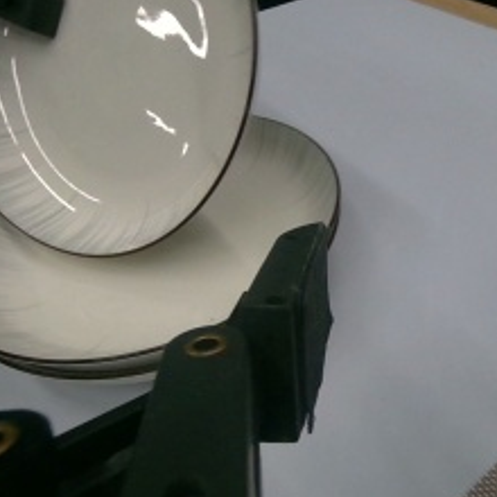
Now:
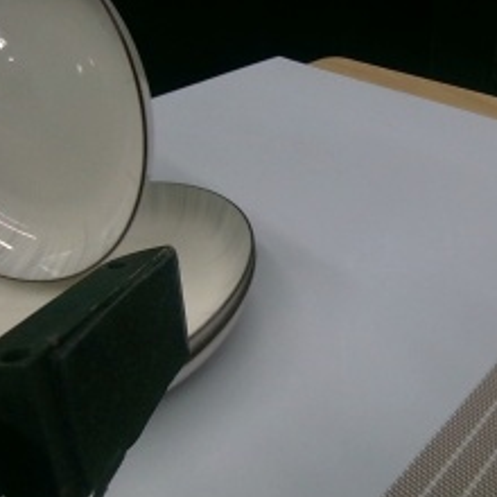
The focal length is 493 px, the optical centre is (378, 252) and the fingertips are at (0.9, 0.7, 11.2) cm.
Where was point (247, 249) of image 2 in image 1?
[332, 196]
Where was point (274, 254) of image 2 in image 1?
[354, 200]
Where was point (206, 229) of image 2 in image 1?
[284, 169]
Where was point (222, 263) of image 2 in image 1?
[302, 207]
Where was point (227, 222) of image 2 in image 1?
[308, 164]
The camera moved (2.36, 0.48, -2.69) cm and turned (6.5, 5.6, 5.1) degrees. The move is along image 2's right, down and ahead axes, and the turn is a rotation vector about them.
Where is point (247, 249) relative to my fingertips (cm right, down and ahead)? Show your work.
In image 1: (332, 196)
Lens distortion: small
With the camera's turn undone = (332, 196) rotated by (-6.5, -5.6, -5.1) degrees = (281, 258)
Parallax in x = 281 - 247 = 34 px
Pixels from centre = 281 - 378 = -97 px
Depth = (focal length * move right - pixels from centre * move ahead) / parallax = (493 * 2.36 - (-97) * (-2.69)) / 34 = (1163.48 - 260.93) / 34 = 902.55 / 34 = 26.5 cm
Right of the camera = (x - centre x) * depth / focal length = (247 - 378) * 26.5 / 493 = -7.0 cm
Down from the camera = (y - centre y) * depth / focal length = (249 - 252) * 26.5 / 493 = -0.2 cm
From the fingertips = (right, down, depth) - fingertips = (-7.0, -0.2, 26.5) - (0.9, 0.7, 11.2) = (-7.9, -0.9, 15.3) cm
Between the fingers? no
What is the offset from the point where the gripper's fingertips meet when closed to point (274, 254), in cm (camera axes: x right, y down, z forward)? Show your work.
In image 1: (354, 200)
Lens distortion: small
With the camera's turn undone = (354, 200) rotated by (-6.5, -5.6, -5.1) degrees = (304, 260)
Parallax in x = 304 - 274 = 30 px
Pixels from centre = 304 - 378 = -74 px
Depth = (focal length * move right - pixels from centre * move ahead) / parallax = (493 * 2.36 - (-74) * (-2.69)) / 30 = (1163.48 - 199.06) / 30 = 964.42 / 30 = 32.1 cm
Right of the camera = (x - centre x) * depth / focal length = (274 - 378) * 32.1 / 493 = -6.8 cm
Down from the camera = (y - centre y) * depth / focal length = (254 - 252) * 32.1 / 493 = 0.1 cm
From the fingertips = (right, down, depth) - fingertips = (-6.8, 0.1, 32.1) - (0.9, 0.7, 11.2) = (-7.7, -0.6, 20.9) cm
Between the fingers? no
